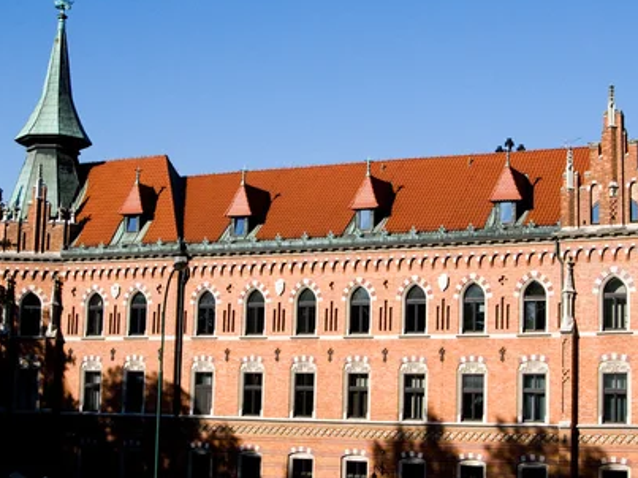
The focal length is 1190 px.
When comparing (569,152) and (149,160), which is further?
(149,160)

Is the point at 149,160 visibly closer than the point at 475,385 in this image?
No

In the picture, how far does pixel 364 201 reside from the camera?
46.2 m

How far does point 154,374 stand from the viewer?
1912 inches

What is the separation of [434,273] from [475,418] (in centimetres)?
555

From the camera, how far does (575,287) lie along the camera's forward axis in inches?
1629

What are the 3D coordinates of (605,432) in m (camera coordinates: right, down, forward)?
(9.76, 6.61, 40.16)

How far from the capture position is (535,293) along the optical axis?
139 ft

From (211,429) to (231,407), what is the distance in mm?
1222

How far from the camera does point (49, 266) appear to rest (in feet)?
168

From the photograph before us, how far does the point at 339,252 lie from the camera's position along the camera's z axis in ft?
150

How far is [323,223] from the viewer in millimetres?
47265

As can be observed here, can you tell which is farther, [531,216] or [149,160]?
[149,160]

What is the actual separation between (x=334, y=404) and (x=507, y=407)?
690 cm

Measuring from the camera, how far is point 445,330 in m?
43.6

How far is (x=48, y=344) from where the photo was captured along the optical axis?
50.7m

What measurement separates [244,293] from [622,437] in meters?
16.0

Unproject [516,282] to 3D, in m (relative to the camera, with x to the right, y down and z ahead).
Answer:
(7.13, 1.57, 42.53)

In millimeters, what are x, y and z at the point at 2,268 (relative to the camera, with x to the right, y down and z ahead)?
(-13635, 1259, 51587)

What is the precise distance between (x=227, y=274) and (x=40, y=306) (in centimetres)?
896

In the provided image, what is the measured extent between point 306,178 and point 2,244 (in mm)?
13949
